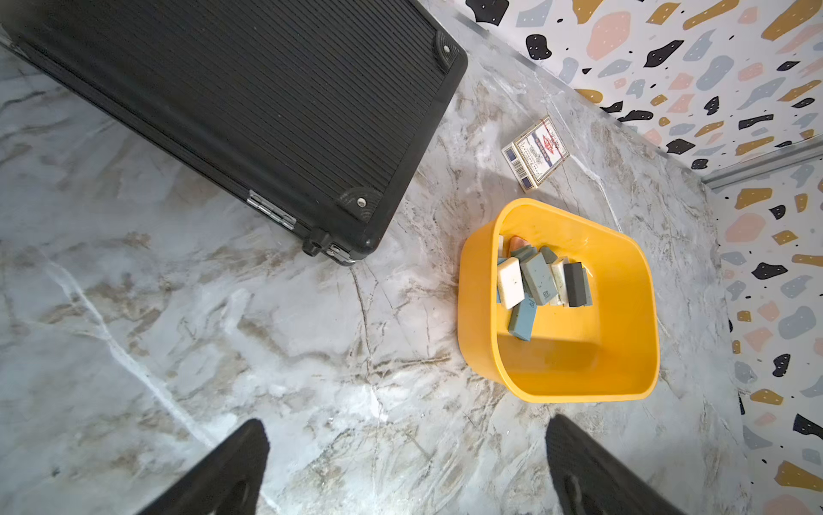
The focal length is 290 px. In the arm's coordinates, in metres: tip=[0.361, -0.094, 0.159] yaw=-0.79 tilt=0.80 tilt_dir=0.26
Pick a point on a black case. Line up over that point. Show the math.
Black case: at (223, 89)
Spot straight below the gripper: (320, 375)
Offset right in the picture ≈ -0.075 m
Offset up in the picture ≈ 0.159 m
Picture right, in the arm's axes = (cos(yaw), sin(yaw)) = (cos(-0.79), sin(-0.79)) = (0.704, -0.710)
Picture up, in the arm's axes = (-sin(yaw), cos(yaw)) = (0.710, 0.704)
Move = offset right × picture right + offset up × picture up = -0.075 × (0.704, -0.710) + 0.159 × (0.710, 0.704) = (0.060, 0.165) m
Target = tip + move = (0.361, -0.094) + (0.060, 0.165) = (0.421, 0.071) m
Length of the move = √(0.060² + 0.165²) = 0.176 m
Already lined up (within 0.02 m)? 0.176 ≥ 0.02, so no
